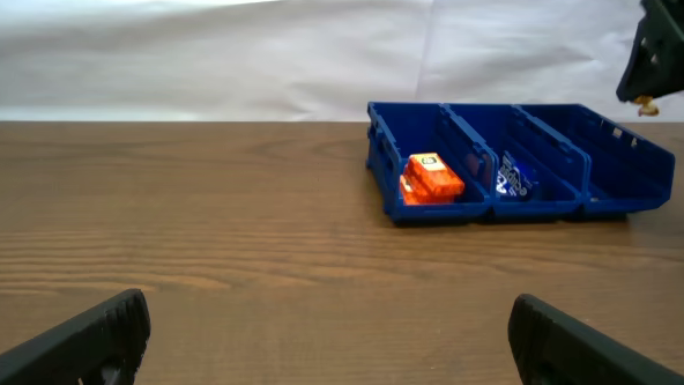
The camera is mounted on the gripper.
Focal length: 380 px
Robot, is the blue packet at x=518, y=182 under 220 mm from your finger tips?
no

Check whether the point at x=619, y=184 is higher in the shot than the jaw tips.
yes

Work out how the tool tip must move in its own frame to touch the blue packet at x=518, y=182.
202 mm right, then 118 mm down, then 317 mm forward

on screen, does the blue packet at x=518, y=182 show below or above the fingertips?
above

